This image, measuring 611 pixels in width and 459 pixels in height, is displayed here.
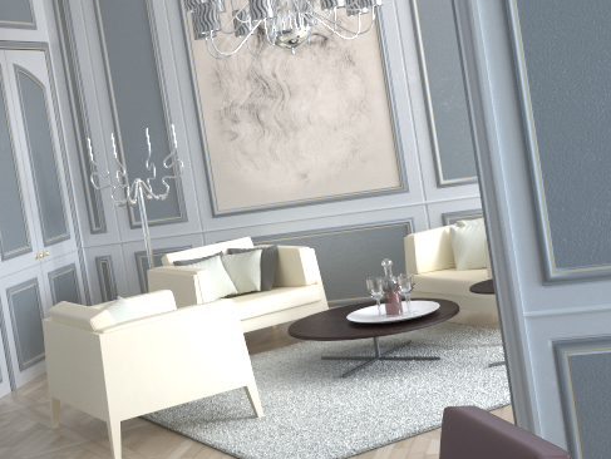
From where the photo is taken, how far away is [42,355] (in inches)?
267

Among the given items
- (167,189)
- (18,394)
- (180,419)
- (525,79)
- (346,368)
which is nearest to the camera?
(525,79)

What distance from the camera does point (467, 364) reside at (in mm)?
5455

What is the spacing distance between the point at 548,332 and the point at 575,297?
0.41 ft

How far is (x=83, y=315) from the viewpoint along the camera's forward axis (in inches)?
191

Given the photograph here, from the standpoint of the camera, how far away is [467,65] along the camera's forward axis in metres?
3.19

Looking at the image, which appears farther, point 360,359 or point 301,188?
point 301,188

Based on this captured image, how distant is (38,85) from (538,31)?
4706mm

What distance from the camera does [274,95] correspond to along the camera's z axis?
706 cm

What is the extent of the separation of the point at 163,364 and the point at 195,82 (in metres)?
2.81

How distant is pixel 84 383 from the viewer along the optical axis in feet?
16.1

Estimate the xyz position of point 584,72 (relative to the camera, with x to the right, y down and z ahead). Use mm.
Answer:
(759, -433, 3106)

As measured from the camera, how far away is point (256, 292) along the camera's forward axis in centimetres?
662

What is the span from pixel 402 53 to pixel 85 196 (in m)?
2.33

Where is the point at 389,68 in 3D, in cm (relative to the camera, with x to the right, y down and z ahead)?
(51, -99, 686)

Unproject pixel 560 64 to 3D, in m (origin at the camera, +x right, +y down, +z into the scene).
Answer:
(0.70, -0.46, 3.12)

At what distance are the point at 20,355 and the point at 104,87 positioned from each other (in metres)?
1.91

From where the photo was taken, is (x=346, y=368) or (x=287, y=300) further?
(x=287, y=300)

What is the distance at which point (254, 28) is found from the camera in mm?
5490

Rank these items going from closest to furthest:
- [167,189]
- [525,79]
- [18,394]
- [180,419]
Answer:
1. [525,79]
2. [180,419]
3. [18,394]
4. [167,189]

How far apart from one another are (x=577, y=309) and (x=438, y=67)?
12.5ft

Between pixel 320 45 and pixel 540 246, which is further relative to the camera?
pixel 320 45

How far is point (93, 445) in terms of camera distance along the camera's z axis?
4989 mm
